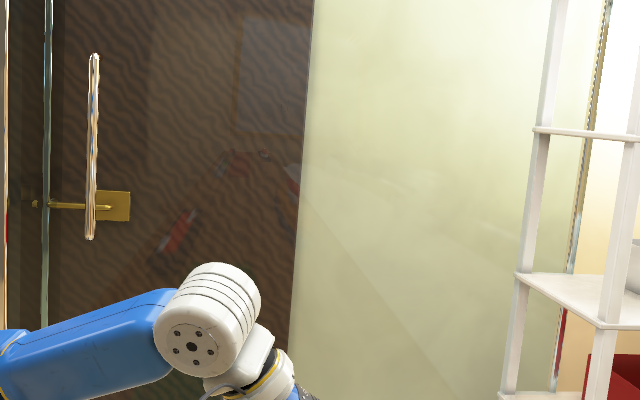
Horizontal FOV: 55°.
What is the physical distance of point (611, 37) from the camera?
2.223 meters

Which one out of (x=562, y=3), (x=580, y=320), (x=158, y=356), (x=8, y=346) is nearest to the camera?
(x=158, y=356)

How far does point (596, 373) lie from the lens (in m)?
1.425

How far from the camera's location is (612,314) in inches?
55.16

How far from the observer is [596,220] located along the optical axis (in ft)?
7.650

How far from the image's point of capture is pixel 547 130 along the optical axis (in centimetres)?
167.7

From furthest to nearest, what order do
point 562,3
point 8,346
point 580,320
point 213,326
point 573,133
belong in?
point 580,320 > point 562,3 > point 573,133 > point 8,346 > point 213,326

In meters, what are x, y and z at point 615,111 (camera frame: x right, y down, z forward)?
(1.095, -0.328, 2.272)

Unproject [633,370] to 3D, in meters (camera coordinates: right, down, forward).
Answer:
(0.958, 0.521, 1.873)

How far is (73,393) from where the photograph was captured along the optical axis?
0.533m

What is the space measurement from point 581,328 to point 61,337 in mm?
2275

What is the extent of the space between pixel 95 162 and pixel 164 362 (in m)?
1.179

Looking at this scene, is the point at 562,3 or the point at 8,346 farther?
the point at 562,3

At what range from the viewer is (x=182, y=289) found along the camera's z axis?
487mm

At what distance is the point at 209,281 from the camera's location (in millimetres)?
486

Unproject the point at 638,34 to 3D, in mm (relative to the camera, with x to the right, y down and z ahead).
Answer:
(1163, -604, 2237)

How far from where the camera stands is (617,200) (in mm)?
1385

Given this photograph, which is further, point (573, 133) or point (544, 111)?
point (544, 111)

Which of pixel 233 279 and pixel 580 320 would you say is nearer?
pixel 233 279

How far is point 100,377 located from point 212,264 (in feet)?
0.444

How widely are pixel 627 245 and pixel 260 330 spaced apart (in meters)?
1.134

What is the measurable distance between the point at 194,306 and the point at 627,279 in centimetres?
157.8

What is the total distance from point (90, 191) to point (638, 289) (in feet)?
4.845
